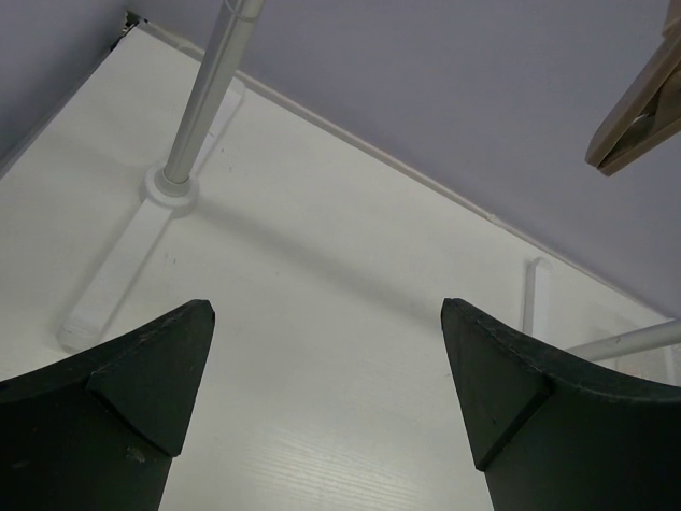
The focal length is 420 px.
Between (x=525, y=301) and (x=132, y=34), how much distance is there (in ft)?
2.184

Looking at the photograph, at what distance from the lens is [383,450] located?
0.453 m

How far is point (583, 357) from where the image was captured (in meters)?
0.516

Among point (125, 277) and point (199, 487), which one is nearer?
point (199, 487)

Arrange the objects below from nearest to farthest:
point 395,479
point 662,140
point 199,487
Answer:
point 662,140
point 199,487
point 395,479

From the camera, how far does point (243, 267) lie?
0.471m

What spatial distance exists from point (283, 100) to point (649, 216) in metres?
0.579

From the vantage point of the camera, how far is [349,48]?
537 mm

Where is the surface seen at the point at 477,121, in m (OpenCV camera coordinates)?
(0.187, -0.184, 0.576)

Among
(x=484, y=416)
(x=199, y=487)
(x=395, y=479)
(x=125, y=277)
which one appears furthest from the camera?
(x=395, y=479)

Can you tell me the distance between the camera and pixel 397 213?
0.610 metres

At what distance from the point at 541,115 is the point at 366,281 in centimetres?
31.5

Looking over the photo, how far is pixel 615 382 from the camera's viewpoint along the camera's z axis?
0.073 meters

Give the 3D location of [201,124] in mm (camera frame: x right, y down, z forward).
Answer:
(-116, -110, 354)

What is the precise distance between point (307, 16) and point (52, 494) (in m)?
0.556

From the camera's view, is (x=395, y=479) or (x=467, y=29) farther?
(x=467, y=29)

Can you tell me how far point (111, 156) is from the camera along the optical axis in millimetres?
458

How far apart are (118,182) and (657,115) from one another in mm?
464

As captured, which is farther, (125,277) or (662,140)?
(125,277)

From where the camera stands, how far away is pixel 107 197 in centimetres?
43.7

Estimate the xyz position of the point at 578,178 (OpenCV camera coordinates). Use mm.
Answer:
(348, -113, 611)

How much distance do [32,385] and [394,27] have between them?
531 mm

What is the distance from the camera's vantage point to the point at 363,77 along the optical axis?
56.6 centimetres
